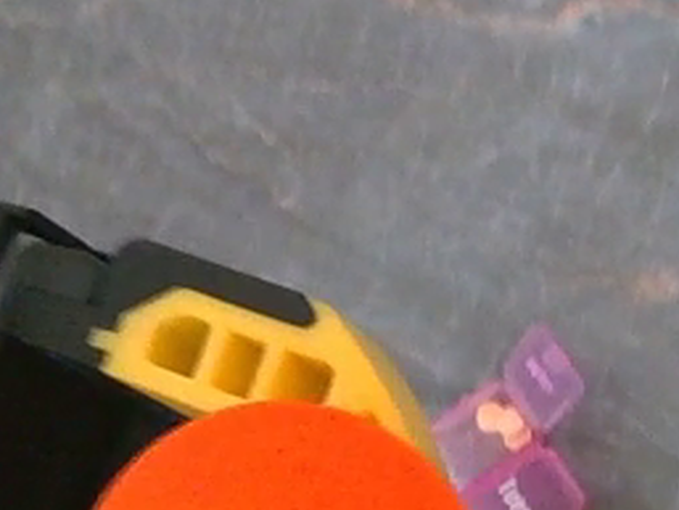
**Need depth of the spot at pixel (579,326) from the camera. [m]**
0.386 m, roughly.

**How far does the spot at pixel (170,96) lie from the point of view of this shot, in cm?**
Somewhere near 48.6 cm.

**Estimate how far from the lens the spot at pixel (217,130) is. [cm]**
Looks like 47.0 cm.

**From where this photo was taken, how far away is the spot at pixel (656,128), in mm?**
Around 387 mm.

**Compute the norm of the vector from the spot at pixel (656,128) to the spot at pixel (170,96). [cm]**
Approximately 22.2 cm.

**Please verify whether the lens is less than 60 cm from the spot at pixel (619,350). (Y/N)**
Y

